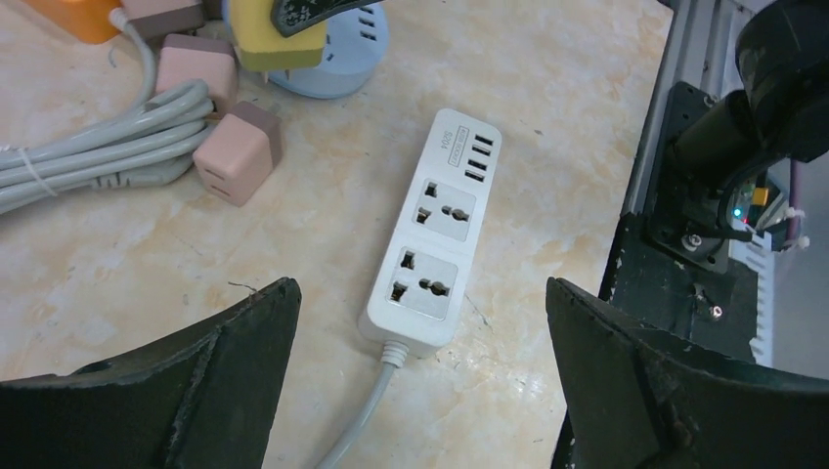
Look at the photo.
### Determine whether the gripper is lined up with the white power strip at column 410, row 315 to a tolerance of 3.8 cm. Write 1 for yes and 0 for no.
0

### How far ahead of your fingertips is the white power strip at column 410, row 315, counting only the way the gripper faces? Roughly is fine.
3 cm

